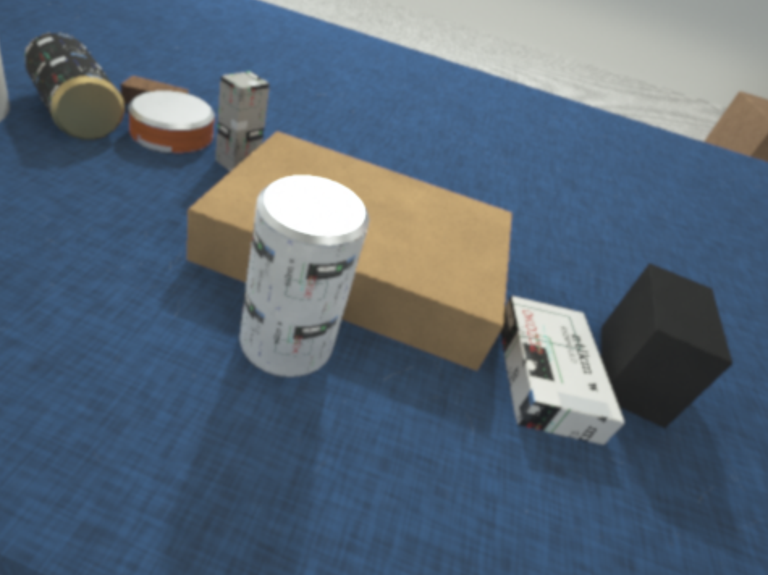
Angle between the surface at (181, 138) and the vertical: 1°
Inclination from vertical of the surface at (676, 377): 0°
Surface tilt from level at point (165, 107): 0°
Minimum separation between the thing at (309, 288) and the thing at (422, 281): 0.008 meters
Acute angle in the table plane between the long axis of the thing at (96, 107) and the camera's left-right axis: 51°
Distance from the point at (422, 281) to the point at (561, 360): 0.117 meters
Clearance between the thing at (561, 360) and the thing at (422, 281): 0.012 meters
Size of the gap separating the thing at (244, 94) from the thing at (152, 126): 0.020 meters
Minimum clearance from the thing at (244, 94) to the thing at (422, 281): 0.019 meters
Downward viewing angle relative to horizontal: 40°
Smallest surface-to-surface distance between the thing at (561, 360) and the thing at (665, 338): 0.009 meters
